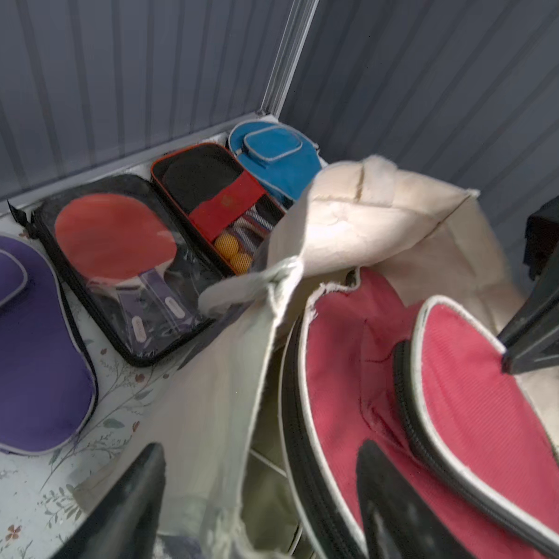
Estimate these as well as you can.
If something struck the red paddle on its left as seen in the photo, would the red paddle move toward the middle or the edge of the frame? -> The middle.
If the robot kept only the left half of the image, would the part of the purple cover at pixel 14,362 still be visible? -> Yes.
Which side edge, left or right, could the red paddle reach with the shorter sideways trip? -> Left.
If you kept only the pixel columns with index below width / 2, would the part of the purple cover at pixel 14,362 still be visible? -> Yes.
